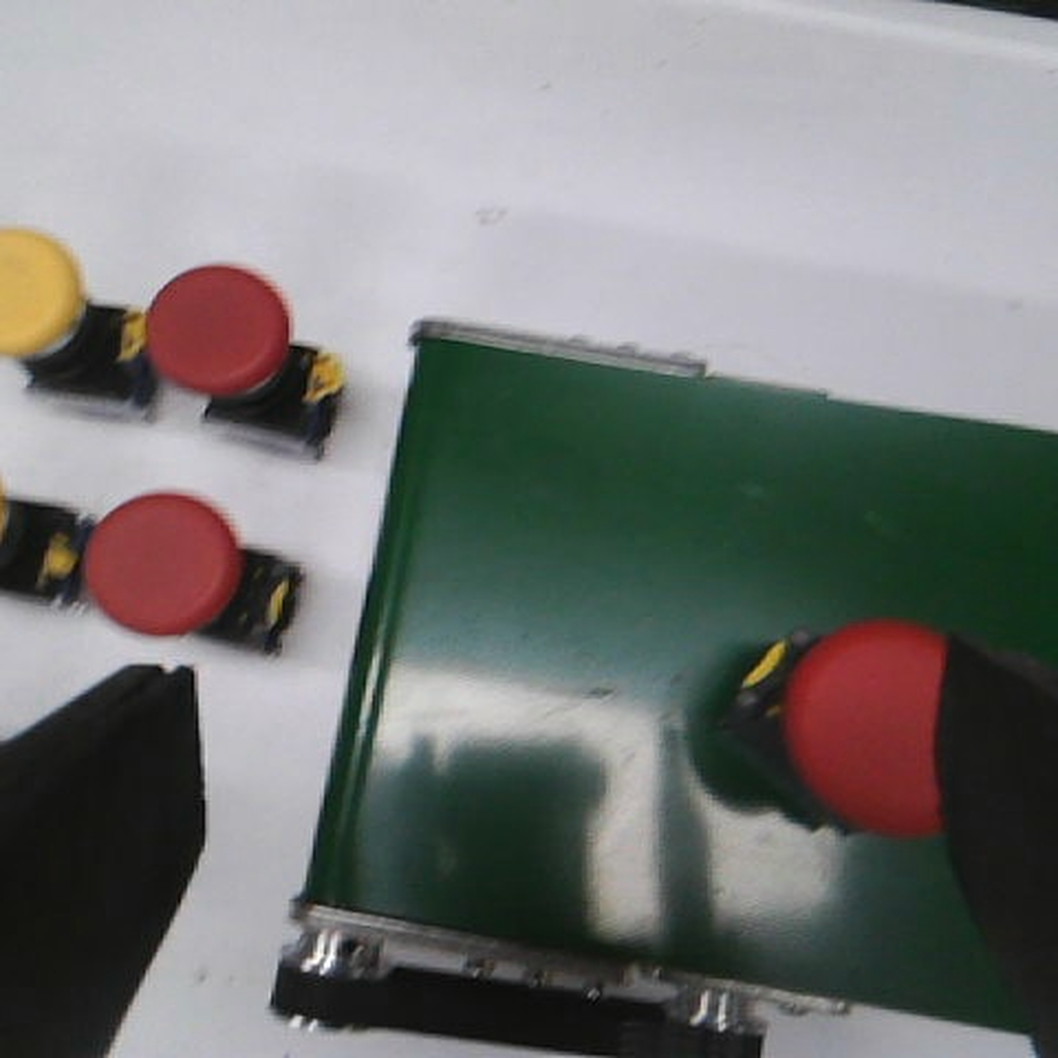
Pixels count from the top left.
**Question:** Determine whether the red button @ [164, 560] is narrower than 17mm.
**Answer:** no

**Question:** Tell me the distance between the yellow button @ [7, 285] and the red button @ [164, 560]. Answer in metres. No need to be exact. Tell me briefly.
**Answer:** A straight line from the yellow button @ [7, 285] to the red button @ [164, 560] would be 0.09m long.

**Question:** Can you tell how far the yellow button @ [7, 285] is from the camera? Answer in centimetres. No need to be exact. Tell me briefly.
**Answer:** The camera sees the yellow button @ [7, 285] at a depth of 29cm.

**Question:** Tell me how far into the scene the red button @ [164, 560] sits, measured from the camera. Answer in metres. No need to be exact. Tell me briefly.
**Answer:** In this image, the depth of the red button @ [164, 560] is roughly 0.27m.

